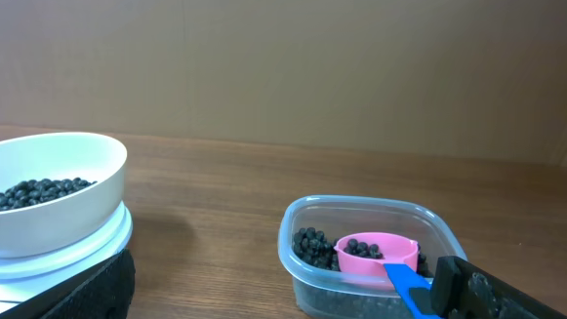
### How far into the scene is the surface at [151, 287], counting from the camera? I need it in cm.
31.5

### what is distance of the surface at [438, 34] to the camera
I need it in cm.
52.8

### distance camera the surface at [404, 75]
I need it in cm.
56.3

### Kindly provide the distance between the surface at [438, 34] and the surface at [436, 84]. I need it in cm.
8.6

### The surface at [173, 114] is how far from the camera? I need it in cm.
62.8

### Let me know the depth of the surface at [377, 112]. I need it in cm.
59.7

